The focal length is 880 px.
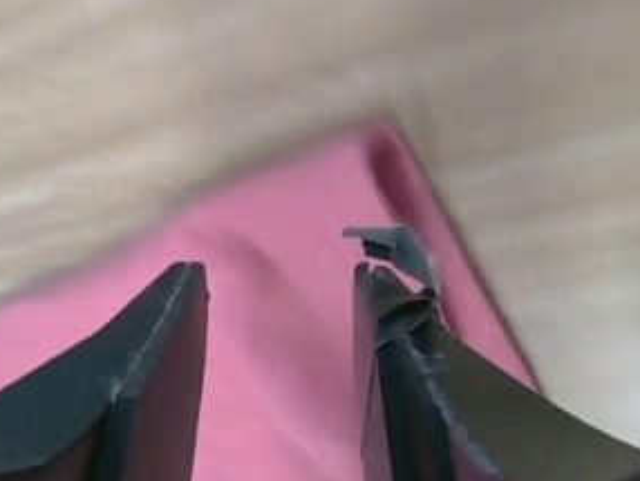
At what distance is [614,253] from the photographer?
0.210m

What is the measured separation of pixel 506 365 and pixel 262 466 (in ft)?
0.284

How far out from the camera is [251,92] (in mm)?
246

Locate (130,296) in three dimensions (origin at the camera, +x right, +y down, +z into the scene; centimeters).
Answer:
(-6.1, 1.8, 28.1)

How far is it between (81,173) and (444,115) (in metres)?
0.125

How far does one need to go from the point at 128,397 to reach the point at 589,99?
151mm

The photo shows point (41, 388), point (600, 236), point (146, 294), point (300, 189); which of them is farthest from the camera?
point (300, 189)

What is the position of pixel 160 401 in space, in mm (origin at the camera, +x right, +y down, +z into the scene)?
(-17, 17, 94)

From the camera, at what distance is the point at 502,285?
0.224 m

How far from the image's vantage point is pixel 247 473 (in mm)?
274

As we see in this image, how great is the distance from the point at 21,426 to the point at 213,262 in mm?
184

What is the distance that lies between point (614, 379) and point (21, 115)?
0.201 meters

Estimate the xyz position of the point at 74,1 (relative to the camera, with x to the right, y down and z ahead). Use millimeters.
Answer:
(-77, -75, 269)

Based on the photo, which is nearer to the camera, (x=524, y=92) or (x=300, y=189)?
(x=524, y=92)

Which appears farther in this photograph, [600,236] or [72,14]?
[72,14]

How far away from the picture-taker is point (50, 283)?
0.981ft

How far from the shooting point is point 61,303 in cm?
29.5

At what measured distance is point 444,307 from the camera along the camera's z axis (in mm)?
229

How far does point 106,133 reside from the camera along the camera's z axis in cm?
27.4

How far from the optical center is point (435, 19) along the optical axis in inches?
8.55

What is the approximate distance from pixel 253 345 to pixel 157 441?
0.169 m

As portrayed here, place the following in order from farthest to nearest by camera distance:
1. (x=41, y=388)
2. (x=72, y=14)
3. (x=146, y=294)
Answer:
(x=72, y=14)
(x=146, y=294)
(x=41, y=388)

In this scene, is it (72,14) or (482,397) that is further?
(72,14)
